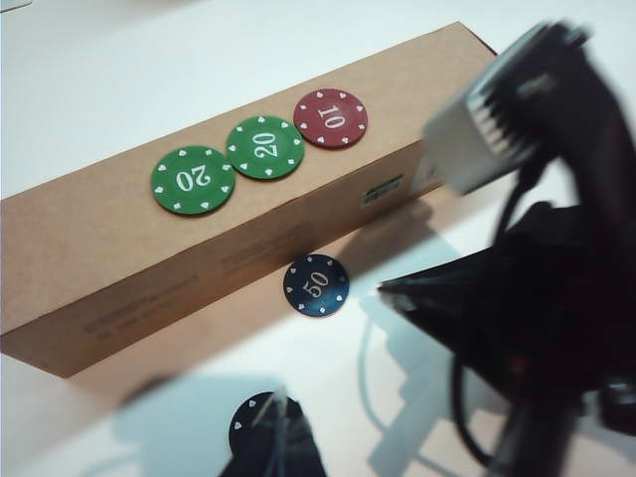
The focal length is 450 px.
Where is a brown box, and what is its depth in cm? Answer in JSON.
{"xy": [119, 258], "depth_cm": 19.7}
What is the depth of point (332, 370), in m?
0.246
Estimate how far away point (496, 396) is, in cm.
24.5
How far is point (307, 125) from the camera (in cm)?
23.2
